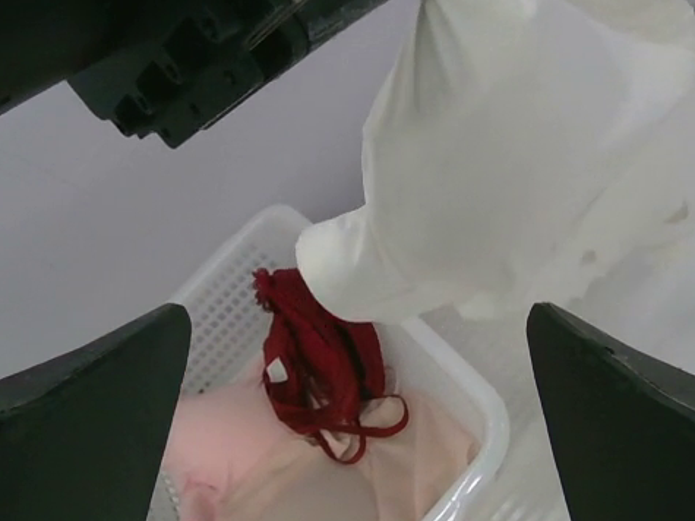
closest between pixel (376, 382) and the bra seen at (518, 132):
bra seen at (518, 132)
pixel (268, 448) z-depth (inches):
19.0
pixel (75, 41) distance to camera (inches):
3.9
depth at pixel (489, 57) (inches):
6.2
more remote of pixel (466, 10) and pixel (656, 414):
pixel (466, 10)
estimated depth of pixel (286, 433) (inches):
19.3
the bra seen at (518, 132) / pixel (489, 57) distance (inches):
1.0
